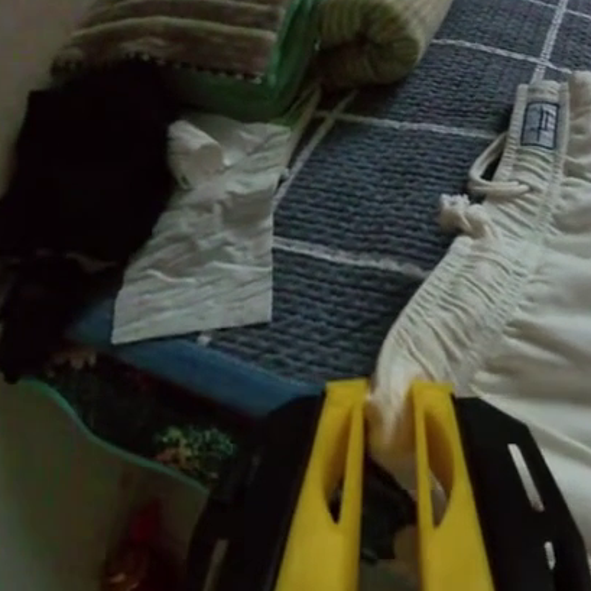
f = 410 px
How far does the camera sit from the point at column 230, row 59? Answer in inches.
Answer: approximately 14.3 in
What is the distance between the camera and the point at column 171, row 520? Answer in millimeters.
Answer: approximately 826 mm
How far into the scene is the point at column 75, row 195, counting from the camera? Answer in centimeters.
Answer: approximately 37.6 cm
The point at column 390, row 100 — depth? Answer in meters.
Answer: approximately 0.405 m
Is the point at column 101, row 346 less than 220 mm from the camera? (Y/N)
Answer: N
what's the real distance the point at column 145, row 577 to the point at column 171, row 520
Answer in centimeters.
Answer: approximately 15.8 cm
